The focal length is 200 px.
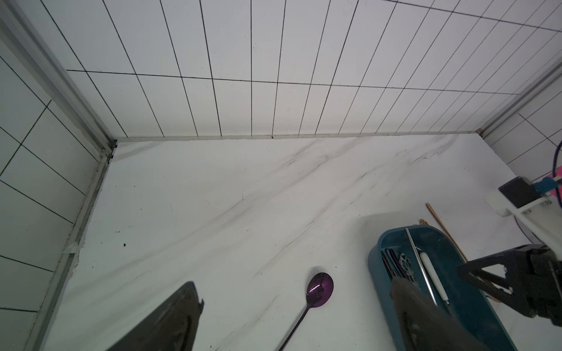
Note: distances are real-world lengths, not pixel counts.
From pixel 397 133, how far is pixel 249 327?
0.642 meters

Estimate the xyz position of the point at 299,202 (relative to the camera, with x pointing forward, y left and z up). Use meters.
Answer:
(0.430, -0.021, -0.054)

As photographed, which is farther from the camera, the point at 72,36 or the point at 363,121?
the point at 363,121

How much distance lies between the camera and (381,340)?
1.048 feet

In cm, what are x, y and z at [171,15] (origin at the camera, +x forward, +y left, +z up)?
(31.6, 19.0, 24.2)

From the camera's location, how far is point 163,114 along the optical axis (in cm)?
43.5

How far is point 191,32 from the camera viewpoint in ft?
1.108

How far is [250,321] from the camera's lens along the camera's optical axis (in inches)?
11.90

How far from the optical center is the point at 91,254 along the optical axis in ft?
1.029

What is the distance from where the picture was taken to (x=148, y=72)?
0.370m

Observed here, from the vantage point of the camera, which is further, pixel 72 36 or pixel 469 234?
pixel 469 234

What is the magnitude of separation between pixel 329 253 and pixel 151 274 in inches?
12.01

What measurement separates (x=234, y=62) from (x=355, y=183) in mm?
367

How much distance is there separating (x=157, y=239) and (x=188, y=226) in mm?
51

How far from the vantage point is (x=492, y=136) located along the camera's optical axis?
672mm

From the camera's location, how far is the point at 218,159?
0.455m

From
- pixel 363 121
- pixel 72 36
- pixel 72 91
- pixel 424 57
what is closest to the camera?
pixel 72 36
